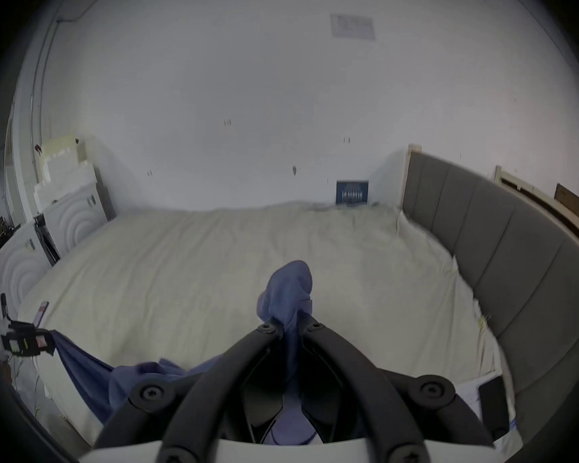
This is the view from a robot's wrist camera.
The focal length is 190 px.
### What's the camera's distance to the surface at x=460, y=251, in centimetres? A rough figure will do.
42 cm

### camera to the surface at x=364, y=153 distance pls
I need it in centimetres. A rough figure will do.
89 cm

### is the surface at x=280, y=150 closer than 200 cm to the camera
yep

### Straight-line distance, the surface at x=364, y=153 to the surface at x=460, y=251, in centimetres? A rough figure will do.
68 cm

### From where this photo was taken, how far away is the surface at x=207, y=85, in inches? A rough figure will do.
30 in

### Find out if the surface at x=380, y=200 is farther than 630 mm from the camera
yep

